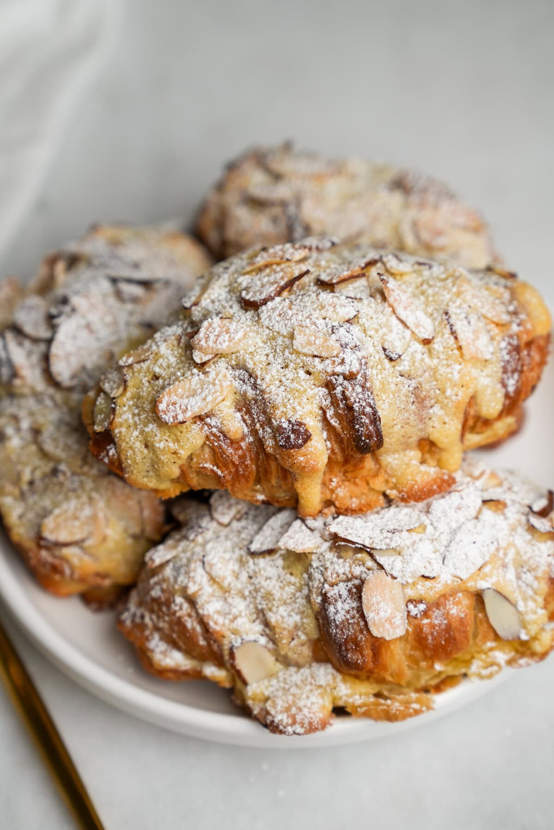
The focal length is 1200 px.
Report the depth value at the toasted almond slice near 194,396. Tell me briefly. I'd say 32.8 cm.
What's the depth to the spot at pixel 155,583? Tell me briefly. Looks like 36.1 cm.
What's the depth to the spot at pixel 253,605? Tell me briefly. Roughly 34.8 cm from the viewpoint.
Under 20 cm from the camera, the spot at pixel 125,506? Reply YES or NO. NO
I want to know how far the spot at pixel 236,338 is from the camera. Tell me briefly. 33.0 cm from the camera.
